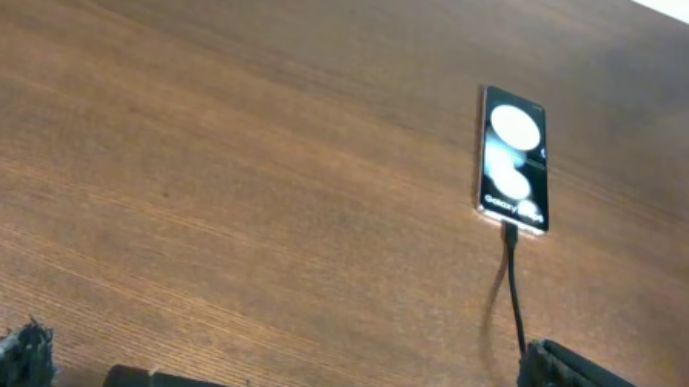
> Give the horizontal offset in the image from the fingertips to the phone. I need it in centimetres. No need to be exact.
20 centimeters to the right.
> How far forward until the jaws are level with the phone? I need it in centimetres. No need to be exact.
34 centimeters.
